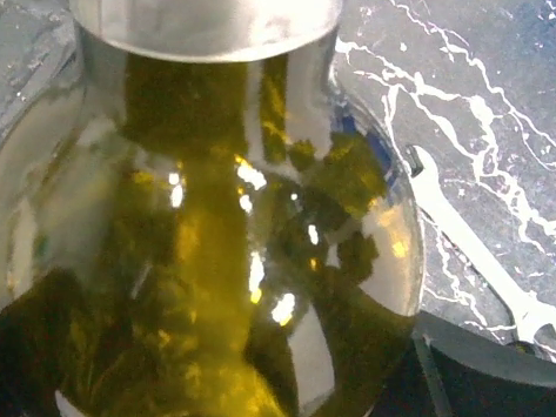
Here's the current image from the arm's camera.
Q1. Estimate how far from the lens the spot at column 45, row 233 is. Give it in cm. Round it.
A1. About 7 centimeters from the camera.

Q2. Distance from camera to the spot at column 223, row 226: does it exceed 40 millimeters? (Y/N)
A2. Y.

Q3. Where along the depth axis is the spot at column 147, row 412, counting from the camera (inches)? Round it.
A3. Estimated at 3 inches.

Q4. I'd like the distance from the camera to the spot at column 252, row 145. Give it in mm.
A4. Somewhere near 66 millimeters.

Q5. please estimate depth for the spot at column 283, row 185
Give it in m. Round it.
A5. Looks like 0.07 meters.

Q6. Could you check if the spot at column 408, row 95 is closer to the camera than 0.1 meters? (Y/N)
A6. N.

